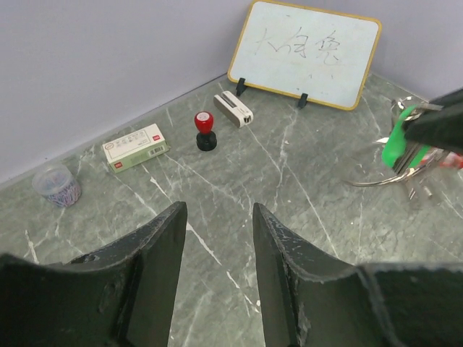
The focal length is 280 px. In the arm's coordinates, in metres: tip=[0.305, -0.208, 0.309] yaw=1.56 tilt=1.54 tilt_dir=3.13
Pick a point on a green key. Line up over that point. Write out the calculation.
Green key: pixel (395, 144)
Where the gripper would land: (237, 326)
Offset right in the picture ~ 0.096 m
Offset up in the picture ~ 0.039 m
Picture right, in the arm's axes = (cos(yaw), sin(yaw)) = (cos(1.56), sin(1.56)) = (0.011, 1.000)
Picture up, in the arm's axes = (-sin(yaw), cos(yaw)) = (-1.000, 0.011)
Move = offset right * picture right + offset up * picture up = 0.096 * (0.011, 1.000) + 0.039 * (-1.000, 0.011) = (-0.038, 0.096) m
New position = tip + move = (0.305, -0.208) + (-0.038, 0.096) = (0.267, -0.112) m
Length of the move = sqrt((-0.038)**2 + 0.096**2) = 0.103 m
Already lined up (within 0.02 m)? 0.103 >= 0.02, so no
